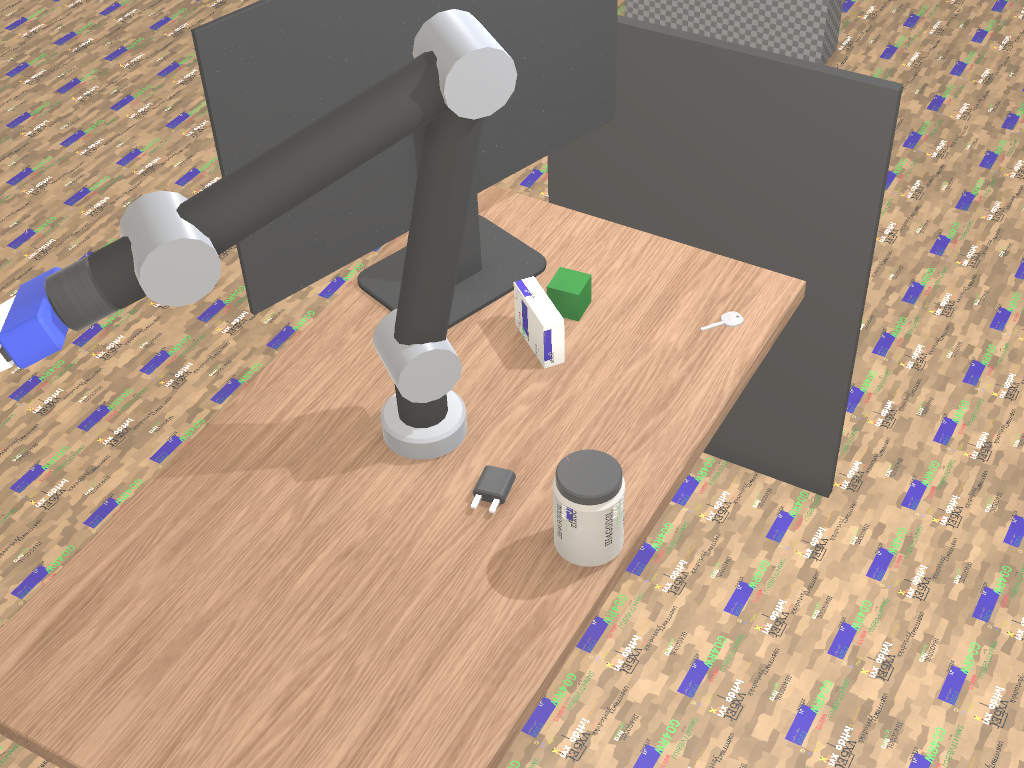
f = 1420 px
Input: camera to the jar located at (588, 508) distance pls
(in meters)
Output: 1.48 metres
Input: camera to the point at (432, 51) distance pls
(in meters)
Output: 1.38 metres
Input: camera to the key located at (727, 320) distance pls
(in meters)
Output: 1.83 metres
Input: camera to the monitor located at (346, 52) distance pls
(in meters)
Output: 1.60 metres
Input: camera to the point at (825, 767) distance pls
(in meters)
Output: 2.14 metres
Input: camera to the plug located at (493, 486) distance pls
(in meters)
Output: 1.61 metres
